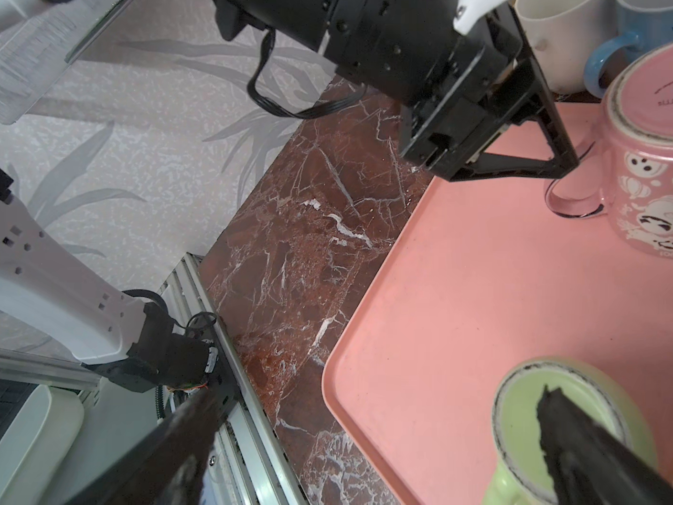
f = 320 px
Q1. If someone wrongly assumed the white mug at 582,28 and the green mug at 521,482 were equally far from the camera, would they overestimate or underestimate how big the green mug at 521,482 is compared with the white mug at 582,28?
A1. overestimate

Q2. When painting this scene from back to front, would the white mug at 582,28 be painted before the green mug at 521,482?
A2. yes

